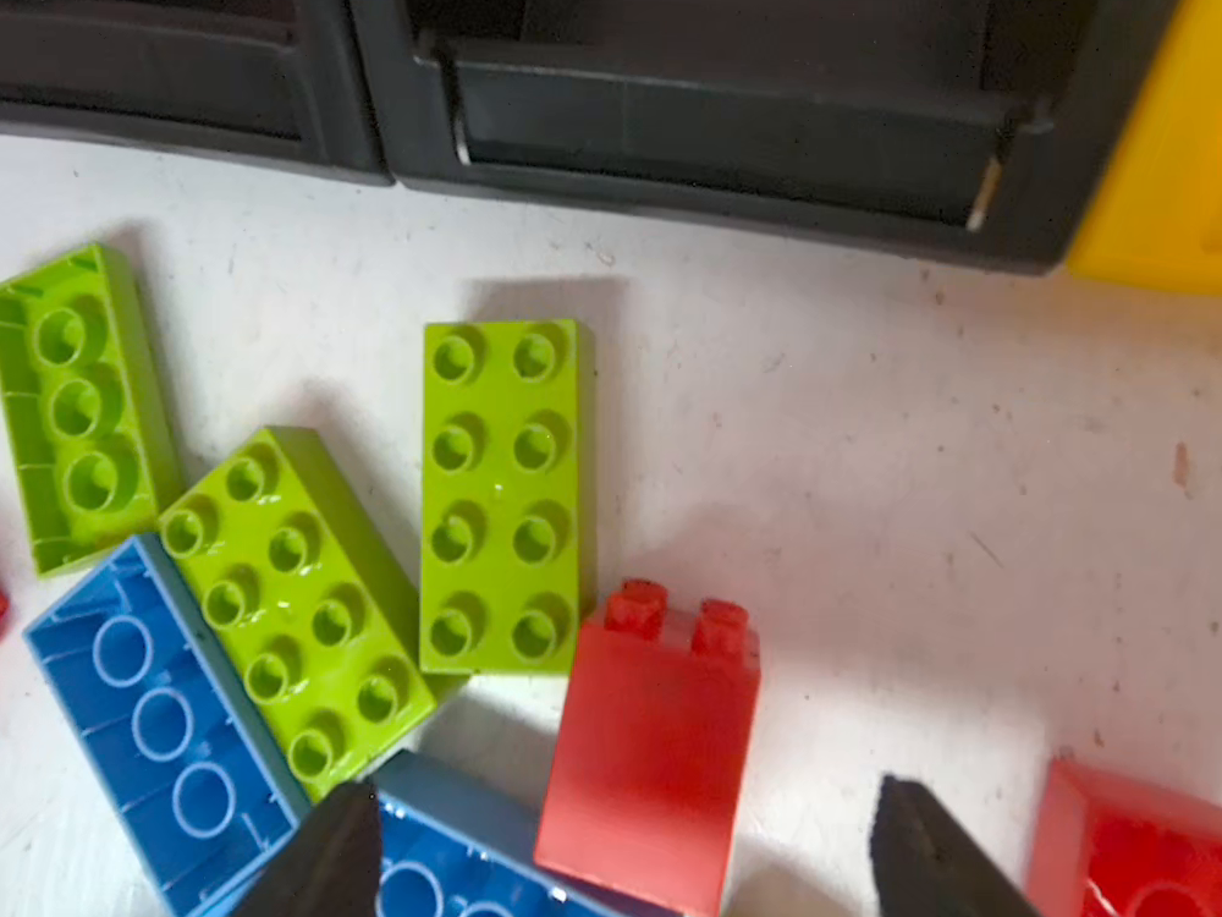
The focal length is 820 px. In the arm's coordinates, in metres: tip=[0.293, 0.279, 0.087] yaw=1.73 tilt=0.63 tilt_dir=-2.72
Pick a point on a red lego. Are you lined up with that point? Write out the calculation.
Red lego: at (666, 671)
Spot straight below the gripper: (657, 717)
Gap right in the image ≈ 0.002 m
Gap up in the image ≈ 0.007 m
Image right, in the arm's axes = (cos(yaw), sin(yaw)) = (cos(1.73), sin(1.73)) = (-0.159, 0.987)
Image up, in the arm's axes = (-sin(yaw), cos(yaw)) = (-0.987, -0.159)
Move = gap right × image right + gap up × image up = 0.002 × (-0.159, 0.987) + 0.007 × (-0.987, -0.159) = (-0.007, 0.001) m
Target = tip + move = (0.293, 0.279) + (-0.007, 0.001) = (0.286, 0.280) m
Length of the move = √((-0.007)² + 0.001²) = 0.007 m
Lined up (within 0.02 m)? 0.007 < 0.02, so yes
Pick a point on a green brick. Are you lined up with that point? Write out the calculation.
Green brick: at (64, 319)
Spot straight below the gripper: (657, 717)
Gap right in the image ≈ -0.139 m
Gap up in the image ≈ 0.072 m
Image right, in the arm's axes = (cos(yaw), sin(yaw)) = (cos(1.73), sin(1.73)) = (-0.159, 0.987)
Image up, in the arm's axes = (-sin(yaw), cos(yaw)) = (-0.987, -0.159)
Move = gap right × image right + gap up × image up = -0.139 × (-0.159, 0.987) + 0.072 × (-0.987, -0.159) = (-0.049, -0.149) m
Target = tip + move = (0.293, 0.279) + (-0.049, -0.149) = (0.244, 0.130) m
Length of the move = √((-0.049)² + (-0.149)²) = 0.157 m
Lined up (within 0.02 m)? 0.157 ≥ 0.02, so no
